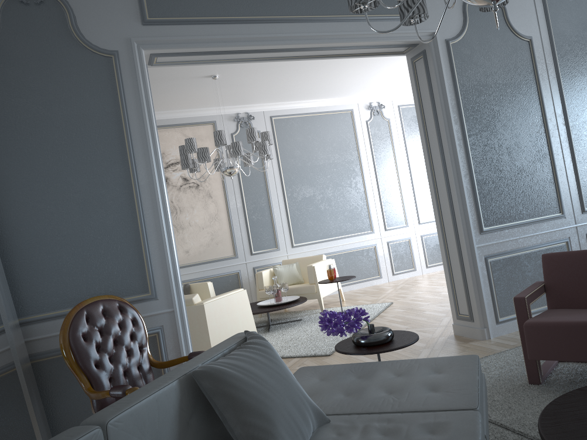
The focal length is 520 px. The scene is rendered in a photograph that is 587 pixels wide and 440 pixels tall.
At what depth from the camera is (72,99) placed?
287cm

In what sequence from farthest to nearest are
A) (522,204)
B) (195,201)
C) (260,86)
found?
(195,201), (260,86), (522,204)

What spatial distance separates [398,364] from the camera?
86.2 inches

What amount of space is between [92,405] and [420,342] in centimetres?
240

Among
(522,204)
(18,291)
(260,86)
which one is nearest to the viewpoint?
(18,291)

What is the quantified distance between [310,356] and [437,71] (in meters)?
2.34

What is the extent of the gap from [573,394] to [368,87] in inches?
226

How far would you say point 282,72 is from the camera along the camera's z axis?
578cm

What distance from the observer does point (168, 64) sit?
3.31m

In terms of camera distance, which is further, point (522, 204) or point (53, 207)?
point (522, 204)

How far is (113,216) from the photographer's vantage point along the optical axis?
2.90m

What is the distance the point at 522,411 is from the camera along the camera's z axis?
2.38 m

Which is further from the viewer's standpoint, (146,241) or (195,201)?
(195,201)

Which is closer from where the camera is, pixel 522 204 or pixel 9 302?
pixel 9 302

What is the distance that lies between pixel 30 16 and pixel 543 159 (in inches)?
143

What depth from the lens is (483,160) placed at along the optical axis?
12.5 ft

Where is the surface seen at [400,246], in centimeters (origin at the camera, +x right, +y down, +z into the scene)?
(158, 39, 768)

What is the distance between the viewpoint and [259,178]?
23.0 feet

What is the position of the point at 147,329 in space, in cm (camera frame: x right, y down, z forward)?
(-82, 61, 293)

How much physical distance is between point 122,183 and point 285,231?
4.27m

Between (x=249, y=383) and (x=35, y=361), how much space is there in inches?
70.9

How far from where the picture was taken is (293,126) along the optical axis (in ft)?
23.8

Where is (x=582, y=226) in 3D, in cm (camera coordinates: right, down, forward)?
(227, 5, 408)
